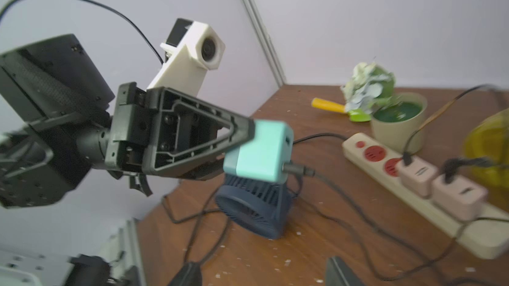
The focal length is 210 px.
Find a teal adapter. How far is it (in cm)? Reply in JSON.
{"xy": [258, 150], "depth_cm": 15.2}
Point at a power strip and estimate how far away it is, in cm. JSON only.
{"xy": [354, 145], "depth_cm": 39.2}
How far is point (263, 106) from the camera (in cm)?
81.1
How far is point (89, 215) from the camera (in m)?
0.588
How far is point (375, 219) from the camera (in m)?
0.314
